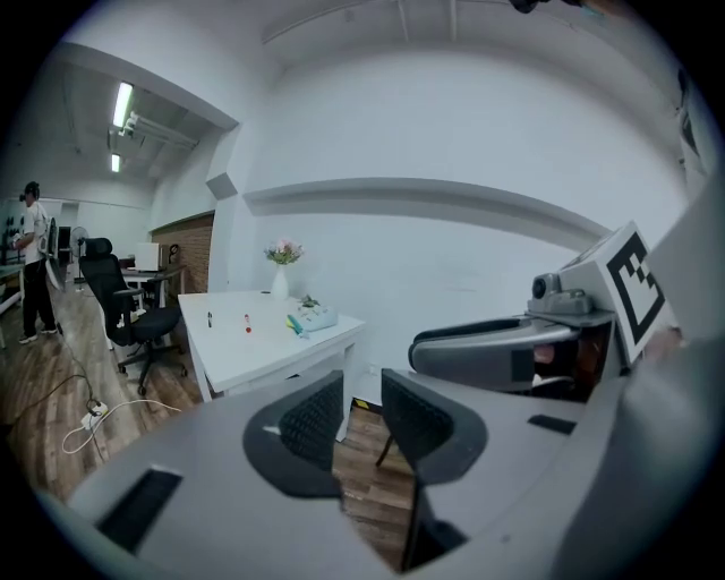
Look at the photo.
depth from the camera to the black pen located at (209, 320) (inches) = 18.2
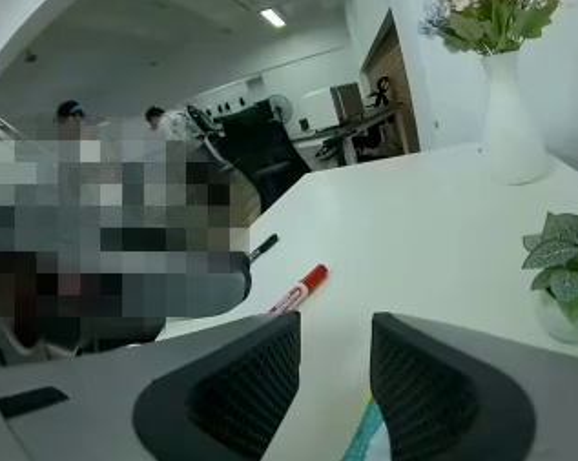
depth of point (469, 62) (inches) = 30.7
